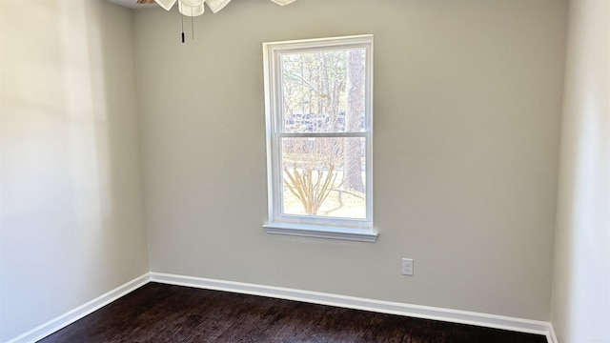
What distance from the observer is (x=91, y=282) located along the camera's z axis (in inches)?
120

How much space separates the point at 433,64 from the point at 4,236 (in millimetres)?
2915

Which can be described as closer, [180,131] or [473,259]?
[473,259]

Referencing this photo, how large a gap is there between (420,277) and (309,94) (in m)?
1.59

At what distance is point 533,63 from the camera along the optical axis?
2459mm

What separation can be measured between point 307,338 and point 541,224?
1695 mm

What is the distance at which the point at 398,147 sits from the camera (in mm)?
2801

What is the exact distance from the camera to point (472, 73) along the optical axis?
2.58m

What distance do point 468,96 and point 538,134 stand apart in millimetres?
488

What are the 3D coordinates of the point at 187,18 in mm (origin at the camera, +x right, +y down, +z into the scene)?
(-939, -1220, 3172)

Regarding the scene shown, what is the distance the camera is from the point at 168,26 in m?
3.26

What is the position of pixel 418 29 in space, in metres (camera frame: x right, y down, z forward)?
(0.76, -0.96, 2.67)

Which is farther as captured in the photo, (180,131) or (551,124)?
(180,131)

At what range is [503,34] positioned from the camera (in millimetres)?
2494

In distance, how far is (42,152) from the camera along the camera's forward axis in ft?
8.68

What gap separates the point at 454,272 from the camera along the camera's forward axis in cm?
279

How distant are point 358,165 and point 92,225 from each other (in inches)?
82.1

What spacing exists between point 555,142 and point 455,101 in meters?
0.65

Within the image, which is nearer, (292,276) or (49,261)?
(49,261)

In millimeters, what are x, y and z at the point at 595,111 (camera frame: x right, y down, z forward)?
(1315, -270, 1803)

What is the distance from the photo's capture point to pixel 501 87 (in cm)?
254
